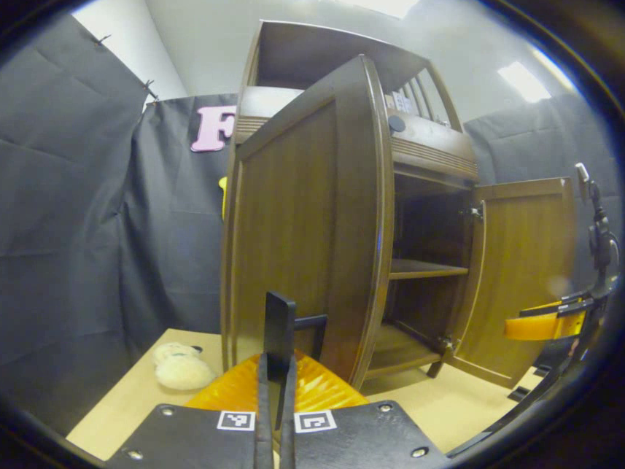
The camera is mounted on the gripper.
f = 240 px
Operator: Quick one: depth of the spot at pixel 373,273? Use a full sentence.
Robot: In this image, the depth of the spot at pixel 373,273 is roughly 10.5 cm.
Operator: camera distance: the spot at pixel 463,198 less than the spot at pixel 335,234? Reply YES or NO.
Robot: NO.
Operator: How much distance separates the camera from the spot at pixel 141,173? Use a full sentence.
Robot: The distance from the camera to the spot at pixel 141,173 comes out to 46.6 cm.
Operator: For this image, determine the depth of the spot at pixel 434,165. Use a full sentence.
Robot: By my estimate, the spot at pixel 434,165 is 23.9 cm from the camera.
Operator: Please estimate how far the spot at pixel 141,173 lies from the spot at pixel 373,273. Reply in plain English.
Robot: Straight-line distance, the spot at pixel 141,173 to the spot at pixel 373,273: 62.2 cm.
